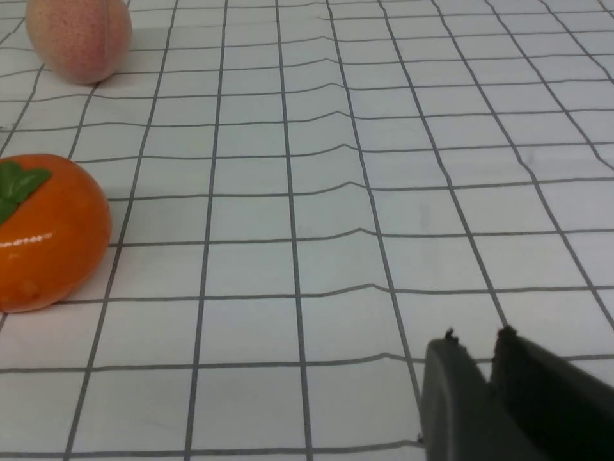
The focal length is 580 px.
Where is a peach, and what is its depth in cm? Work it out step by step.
Location: (79, 29)
Edges: (31, 42), (130, 42)
Apparent size = 130 - 31 = 99 px
Physical size ≈ 6.8 cm
Depth = focal length · physical size / apparent size = 580 · 6.8 / 99 = 39.8 cm
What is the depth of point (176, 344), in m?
0.26
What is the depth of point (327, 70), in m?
0.44
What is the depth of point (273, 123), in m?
0.39
